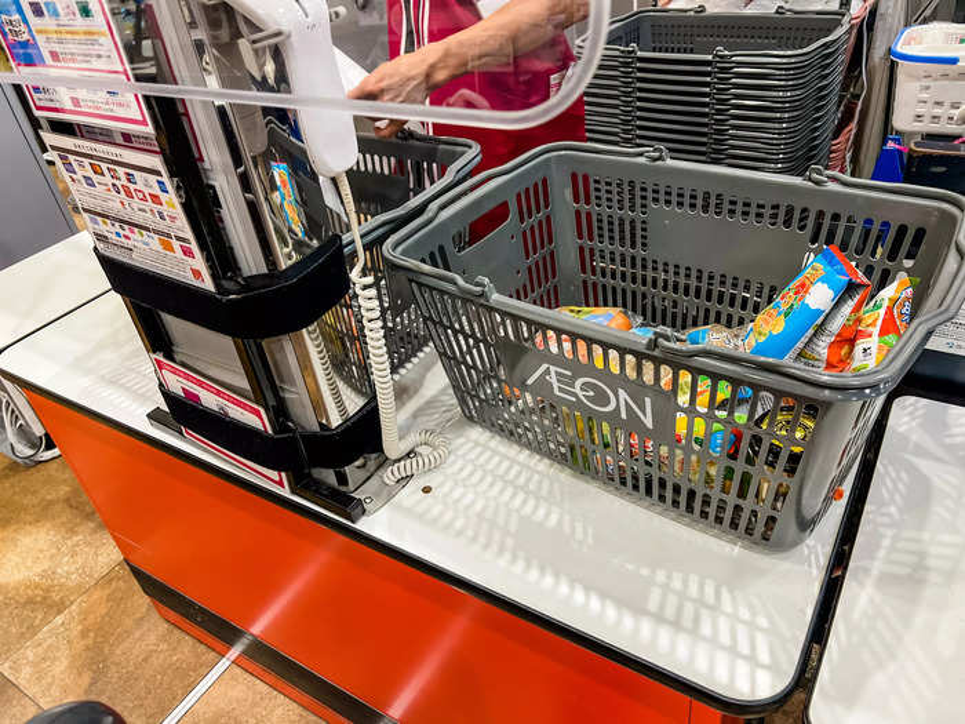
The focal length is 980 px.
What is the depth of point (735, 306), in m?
1.233
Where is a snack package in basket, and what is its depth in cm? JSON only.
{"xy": [800, 306], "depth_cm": 97.8}
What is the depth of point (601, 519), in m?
1.042
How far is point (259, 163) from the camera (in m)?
0.928
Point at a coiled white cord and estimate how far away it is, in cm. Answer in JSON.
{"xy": [382, 370], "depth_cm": 104.3}
